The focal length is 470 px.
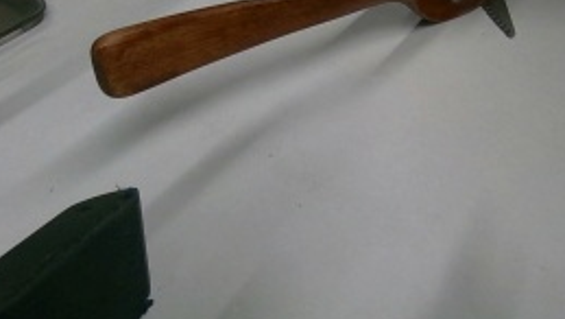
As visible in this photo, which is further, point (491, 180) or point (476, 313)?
point (491, 180)

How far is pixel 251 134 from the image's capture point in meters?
0.157

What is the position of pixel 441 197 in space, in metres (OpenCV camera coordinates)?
(0.050, 0.012, 0.145)

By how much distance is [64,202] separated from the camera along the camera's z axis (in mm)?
138

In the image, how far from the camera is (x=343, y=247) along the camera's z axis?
13.2 cm

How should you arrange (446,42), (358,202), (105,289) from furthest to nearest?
(446,42) → (358,202) → (105,289)

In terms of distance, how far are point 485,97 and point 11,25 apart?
17.3 centimetres

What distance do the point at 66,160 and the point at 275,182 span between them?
0.204 ft

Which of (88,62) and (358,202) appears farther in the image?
(88,62)

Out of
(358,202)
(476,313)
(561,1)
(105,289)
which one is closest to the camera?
(105,289)

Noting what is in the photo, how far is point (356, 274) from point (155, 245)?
55 mm

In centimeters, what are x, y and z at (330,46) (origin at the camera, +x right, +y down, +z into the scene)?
(1.9, -4.4, 18.6)

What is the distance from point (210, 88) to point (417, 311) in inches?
3.94

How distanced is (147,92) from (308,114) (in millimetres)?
55

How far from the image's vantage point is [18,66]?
6.67 inches

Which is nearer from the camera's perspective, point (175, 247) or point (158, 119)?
point (175, 247)

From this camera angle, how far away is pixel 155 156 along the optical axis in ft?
0.489

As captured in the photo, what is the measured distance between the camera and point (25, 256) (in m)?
0.067

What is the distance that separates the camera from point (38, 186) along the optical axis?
0.140 metres

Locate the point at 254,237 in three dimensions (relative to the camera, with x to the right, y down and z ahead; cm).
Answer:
(-0.8, 2.2, 13.3)

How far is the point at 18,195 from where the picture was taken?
138 mm

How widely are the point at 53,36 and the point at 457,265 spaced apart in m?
0.160

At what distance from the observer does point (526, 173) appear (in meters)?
0.152
